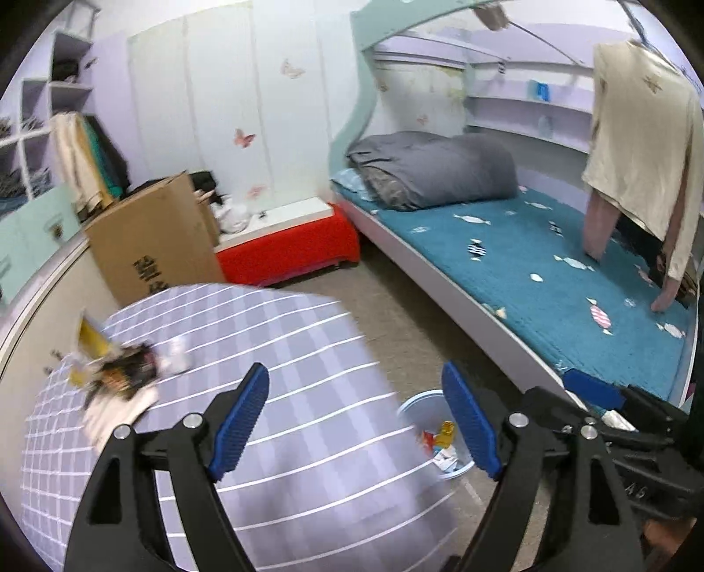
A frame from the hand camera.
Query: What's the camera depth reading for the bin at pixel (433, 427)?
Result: 73.9 centimetres
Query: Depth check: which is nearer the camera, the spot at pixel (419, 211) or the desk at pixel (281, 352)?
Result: the desk at pixel (281, 352)
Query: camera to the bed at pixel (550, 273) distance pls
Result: 74.3 centimetres
